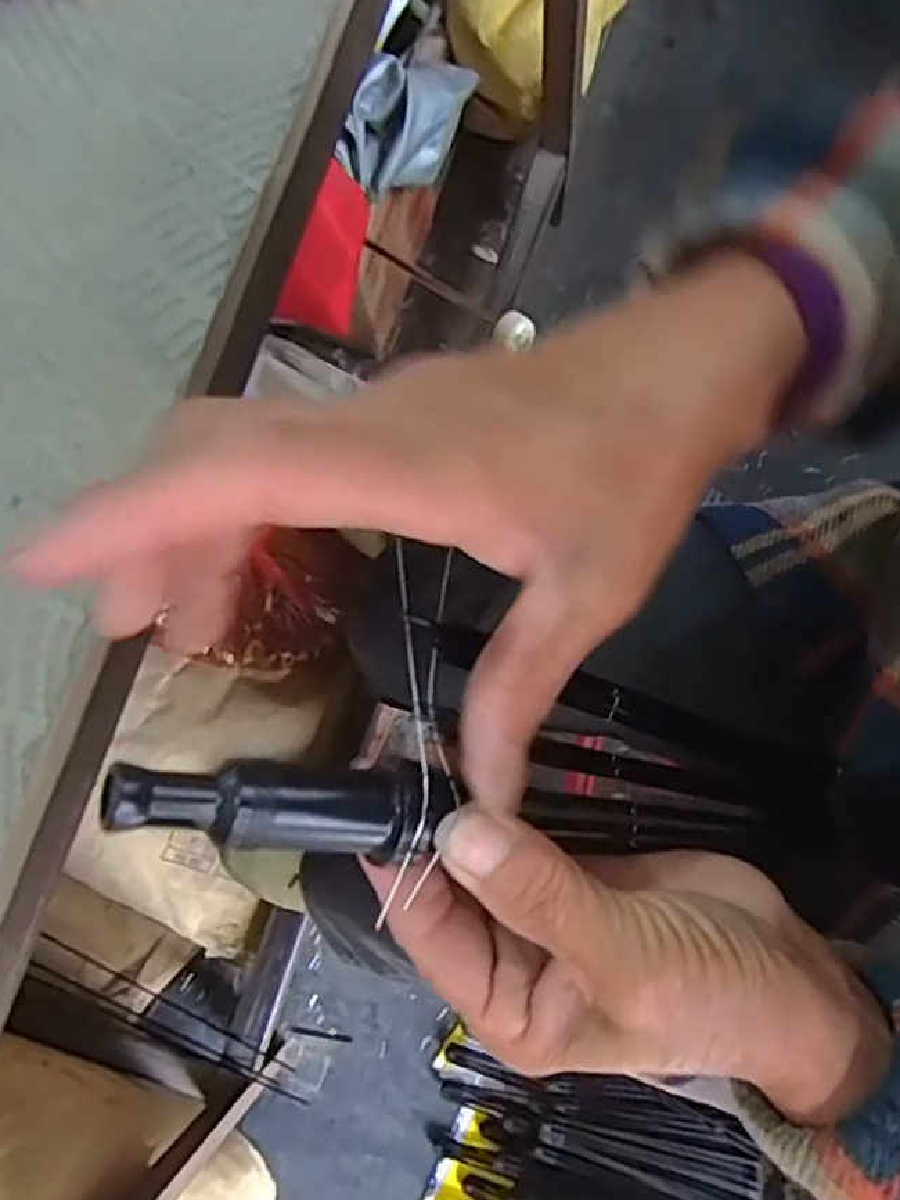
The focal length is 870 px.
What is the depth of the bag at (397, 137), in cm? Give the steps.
Edges: (427, 61), (370, 201)
Actual size ≈ 15.9 cm
Size in the image = √((427 − 370)² + (201 − 61)²) = 151 px
Depth = focal length × actual size ÷ size in the image = 870 × 15.9 ÷ 151 = 91.6 cm
